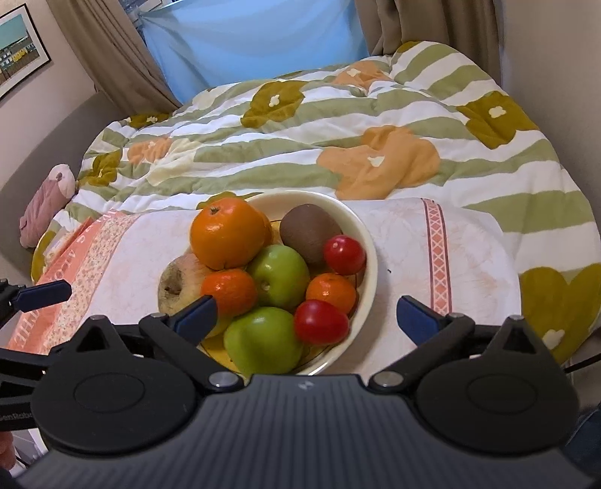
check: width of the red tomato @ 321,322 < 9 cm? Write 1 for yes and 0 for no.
1
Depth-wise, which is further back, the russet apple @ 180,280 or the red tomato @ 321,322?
russet apple
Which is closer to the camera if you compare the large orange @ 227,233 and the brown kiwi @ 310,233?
large orange
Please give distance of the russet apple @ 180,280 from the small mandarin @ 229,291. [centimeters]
5.5
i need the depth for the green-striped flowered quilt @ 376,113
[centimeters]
67.7
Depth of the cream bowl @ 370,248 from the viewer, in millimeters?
215
